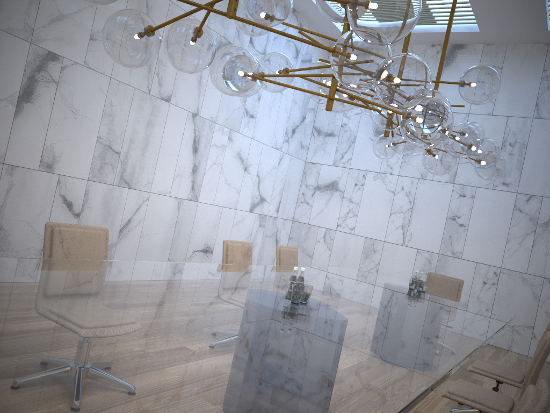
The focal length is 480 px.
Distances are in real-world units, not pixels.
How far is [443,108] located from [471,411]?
2833 millimetres

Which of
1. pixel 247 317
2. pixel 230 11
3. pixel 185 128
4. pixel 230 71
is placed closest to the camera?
pixel 230 11

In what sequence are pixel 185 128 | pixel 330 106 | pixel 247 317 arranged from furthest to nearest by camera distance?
pixel 185 128 > pixel 330 106 > pixel 247 317

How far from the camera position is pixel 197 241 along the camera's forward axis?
7494 mm

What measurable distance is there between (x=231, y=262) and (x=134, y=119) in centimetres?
258

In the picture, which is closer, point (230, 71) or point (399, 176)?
point (230, 71)

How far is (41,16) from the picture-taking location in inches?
191

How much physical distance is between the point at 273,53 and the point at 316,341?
2.08 metres

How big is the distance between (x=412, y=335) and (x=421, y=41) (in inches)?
290

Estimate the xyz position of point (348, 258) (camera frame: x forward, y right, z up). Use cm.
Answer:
(915, 141, -100)

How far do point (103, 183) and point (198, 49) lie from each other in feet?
12.5

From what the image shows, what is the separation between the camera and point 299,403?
139 centimetres

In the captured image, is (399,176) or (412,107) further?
(399,176)

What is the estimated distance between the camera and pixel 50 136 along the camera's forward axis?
5.17 meters

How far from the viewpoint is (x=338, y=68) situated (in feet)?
7.18

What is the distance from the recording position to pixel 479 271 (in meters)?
7.92

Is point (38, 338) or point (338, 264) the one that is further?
point (338, 264)

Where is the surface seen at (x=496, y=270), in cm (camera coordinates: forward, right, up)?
(779, 362, -105)

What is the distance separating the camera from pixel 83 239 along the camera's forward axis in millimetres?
3218

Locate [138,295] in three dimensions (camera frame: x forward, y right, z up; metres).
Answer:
(2.28, -0.65, -0.43)

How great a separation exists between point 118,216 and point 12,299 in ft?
14.6

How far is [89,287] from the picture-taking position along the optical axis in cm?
222

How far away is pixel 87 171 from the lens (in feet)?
18.5
